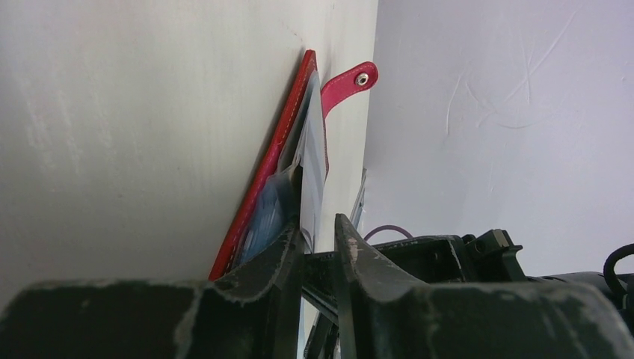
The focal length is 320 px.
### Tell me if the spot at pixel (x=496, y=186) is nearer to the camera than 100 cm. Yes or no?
Yes

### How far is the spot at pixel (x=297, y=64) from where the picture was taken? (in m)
I'd say 0.150 m.

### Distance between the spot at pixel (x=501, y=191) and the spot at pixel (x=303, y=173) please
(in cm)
They're about 54.7 cm apart.

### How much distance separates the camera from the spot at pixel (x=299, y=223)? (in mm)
About 135 mm.

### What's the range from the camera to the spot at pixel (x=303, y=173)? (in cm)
It's 14.9 cm away.

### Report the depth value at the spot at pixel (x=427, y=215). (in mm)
640 mm, roughly.

